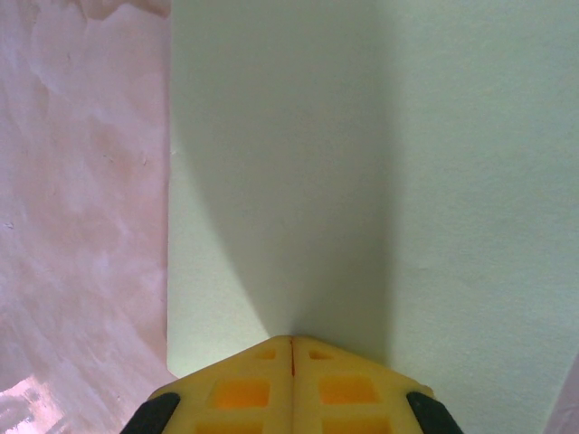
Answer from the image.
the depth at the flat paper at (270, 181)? ~8 cm
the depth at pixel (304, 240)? ~8 cm
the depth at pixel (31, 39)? ~12 cm
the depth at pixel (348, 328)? ~8 cm
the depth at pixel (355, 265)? ~8 cm
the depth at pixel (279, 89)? ~8 cm
